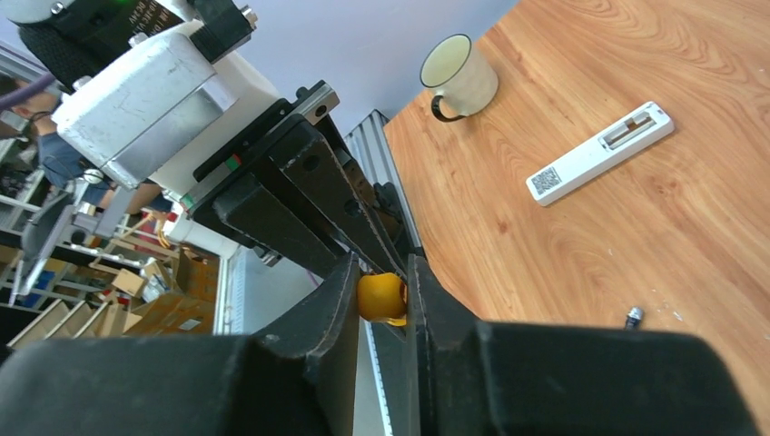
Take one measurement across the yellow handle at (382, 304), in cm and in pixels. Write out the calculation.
Actual size ~ 1.6 cm
Edge pixels: (382, 273), (382, 322)
Size in the image = 322 - 273 = 49 px
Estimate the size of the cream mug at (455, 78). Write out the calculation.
Actual size ~ 11.5 cm
Edge pixels: (435, 47), (478, 112)
Size in the image = sqrt((478 - 435)**2 + (112 - 47)**2) = 78 px
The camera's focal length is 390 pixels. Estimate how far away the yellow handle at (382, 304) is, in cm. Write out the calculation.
Distance from the camera = focal length * actual size / size in the image = 390 * 1.6 / 49 = 12.7 cm
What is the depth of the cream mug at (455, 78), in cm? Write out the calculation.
Distance from the camera = focal length * actual size / size in the image = 390 * 11.5 / 78 = 57.5 cm
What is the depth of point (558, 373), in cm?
3.2
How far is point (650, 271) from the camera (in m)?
0.356
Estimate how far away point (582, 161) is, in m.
0.424
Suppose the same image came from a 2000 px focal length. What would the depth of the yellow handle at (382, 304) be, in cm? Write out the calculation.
Distance from the camera = focal length * actual size / size in the image = 2000 * 1.6 / 49 = 65.3 cm
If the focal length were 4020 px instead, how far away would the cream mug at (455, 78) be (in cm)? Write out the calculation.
Distance from the camera = focal length * actual size / size in the image = 4020 * 11.5 / 78 = 592.7 cm
